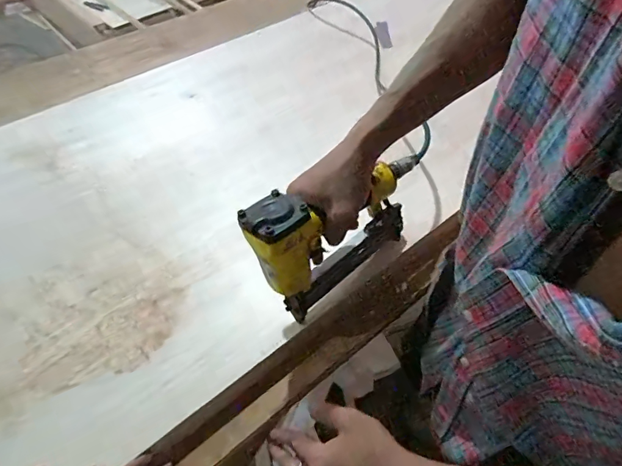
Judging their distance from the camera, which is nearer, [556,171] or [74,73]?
[556,171]

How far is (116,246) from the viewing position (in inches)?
25.14

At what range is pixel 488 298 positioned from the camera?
0.922 ft

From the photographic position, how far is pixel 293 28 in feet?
3.600

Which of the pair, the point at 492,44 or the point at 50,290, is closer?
the point at 492,44

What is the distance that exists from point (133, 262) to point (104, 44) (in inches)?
36.29

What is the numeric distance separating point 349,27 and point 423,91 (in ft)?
2.549

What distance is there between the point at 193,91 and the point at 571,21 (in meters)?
0.851

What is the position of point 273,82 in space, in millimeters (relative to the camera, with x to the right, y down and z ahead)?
(-86, -346, 939)

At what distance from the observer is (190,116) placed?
85.7 cm

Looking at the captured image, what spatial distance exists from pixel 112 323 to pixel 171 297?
7.7 cm

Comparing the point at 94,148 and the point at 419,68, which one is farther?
the point at 94,148

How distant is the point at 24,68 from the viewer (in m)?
1.148

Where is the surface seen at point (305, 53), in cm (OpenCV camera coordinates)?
(-1.2, -43.9, 99.2)

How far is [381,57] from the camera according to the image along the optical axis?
0.979 meters

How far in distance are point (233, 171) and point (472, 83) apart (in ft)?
1.466

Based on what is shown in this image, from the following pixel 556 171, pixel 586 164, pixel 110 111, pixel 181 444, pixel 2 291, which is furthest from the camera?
pixel 110 111

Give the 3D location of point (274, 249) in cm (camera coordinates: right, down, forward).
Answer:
(-3.4, 1.5, 39.1)

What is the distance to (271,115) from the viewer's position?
2.790 ft

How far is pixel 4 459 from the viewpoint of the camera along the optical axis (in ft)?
1.408

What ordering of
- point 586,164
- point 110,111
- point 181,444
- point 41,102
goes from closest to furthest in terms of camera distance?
point 586,164 < point 181,444 < point 110,111 < point 41,102

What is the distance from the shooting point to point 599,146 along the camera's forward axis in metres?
0.182

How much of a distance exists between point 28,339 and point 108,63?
89.9cm
